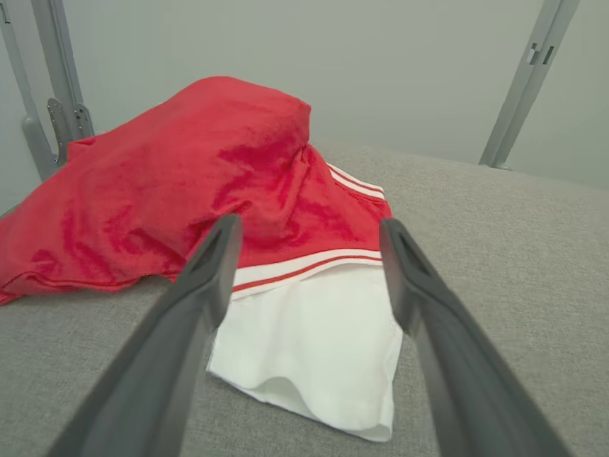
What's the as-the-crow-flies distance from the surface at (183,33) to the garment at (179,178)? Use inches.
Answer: about 23.6 in
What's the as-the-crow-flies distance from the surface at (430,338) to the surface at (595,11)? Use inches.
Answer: about 32.4 in
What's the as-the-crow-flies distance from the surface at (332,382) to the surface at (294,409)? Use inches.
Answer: about 1.0 in
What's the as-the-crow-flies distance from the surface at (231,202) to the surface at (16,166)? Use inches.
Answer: about 27.6 in
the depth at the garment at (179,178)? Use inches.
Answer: about 8.7 in
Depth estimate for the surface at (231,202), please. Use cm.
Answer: about 23.7 cm
